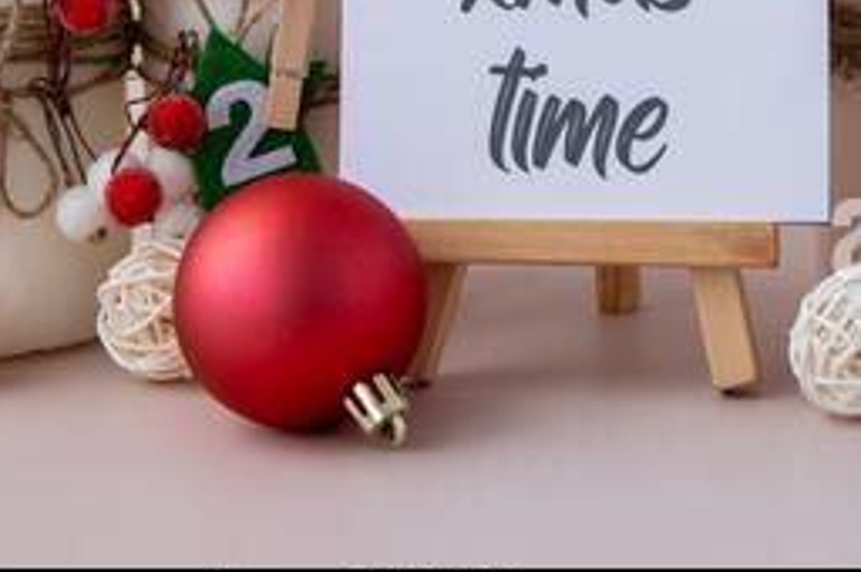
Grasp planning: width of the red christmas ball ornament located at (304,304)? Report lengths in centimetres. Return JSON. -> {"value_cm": 5.9}
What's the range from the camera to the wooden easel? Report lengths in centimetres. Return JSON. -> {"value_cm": 101.8}
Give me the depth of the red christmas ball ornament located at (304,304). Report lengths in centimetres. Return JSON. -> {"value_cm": 97.6}
